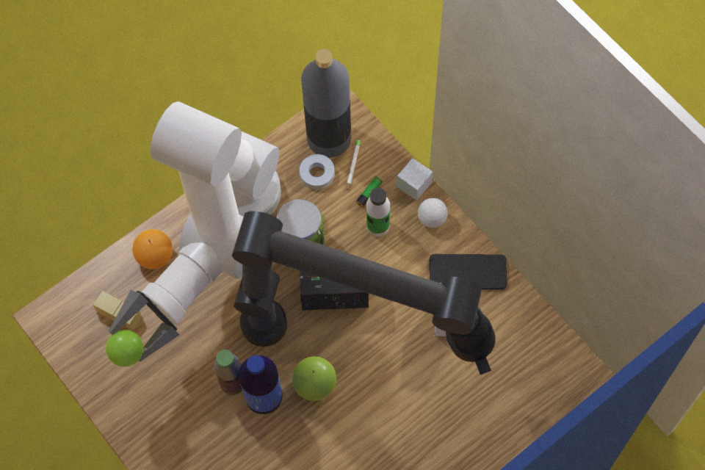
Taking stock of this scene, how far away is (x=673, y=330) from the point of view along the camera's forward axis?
2020 millimetres

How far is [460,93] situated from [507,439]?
90.0 centimetres

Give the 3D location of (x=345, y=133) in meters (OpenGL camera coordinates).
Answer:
(-0.013, 0.196, -2.630)

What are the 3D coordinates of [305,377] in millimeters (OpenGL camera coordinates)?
(-84, -254, -2437)

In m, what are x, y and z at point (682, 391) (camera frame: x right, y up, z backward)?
(0.734, -0.347, -3.043)

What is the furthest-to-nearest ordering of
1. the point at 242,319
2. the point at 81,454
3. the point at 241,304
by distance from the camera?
1. the point at 81,454
2. the point at 242,319
3. the point at 241,304

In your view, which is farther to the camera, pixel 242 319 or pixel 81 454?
pixel 81 454

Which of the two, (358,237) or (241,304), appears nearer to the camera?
(241,304)

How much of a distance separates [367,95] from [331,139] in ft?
3.558

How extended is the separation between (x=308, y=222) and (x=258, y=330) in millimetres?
218

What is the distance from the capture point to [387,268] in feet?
7.056

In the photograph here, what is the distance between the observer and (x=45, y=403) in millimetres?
3353

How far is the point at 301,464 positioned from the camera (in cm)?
244.6

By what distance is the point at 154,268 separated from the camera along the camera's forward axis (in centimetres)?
257.1

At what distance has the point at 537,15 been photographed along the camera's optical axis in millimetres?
2511

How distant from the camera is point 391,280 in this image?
7.017 feet

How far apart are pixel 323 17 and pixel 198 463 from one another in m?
1.687

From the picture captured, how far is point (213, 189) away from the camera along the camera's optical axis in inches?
90.43

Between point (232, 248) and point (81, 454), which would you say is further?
point (81, 454)

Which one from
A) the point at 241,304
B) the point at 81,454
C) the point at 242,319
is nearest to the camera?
the point at 241,304

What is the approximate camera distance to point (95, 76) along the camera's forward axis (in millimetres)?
3721

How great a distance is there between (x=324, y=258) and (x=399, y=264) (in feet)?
1.560

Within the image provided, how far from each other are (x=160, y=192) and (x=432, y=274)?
120.6 cm
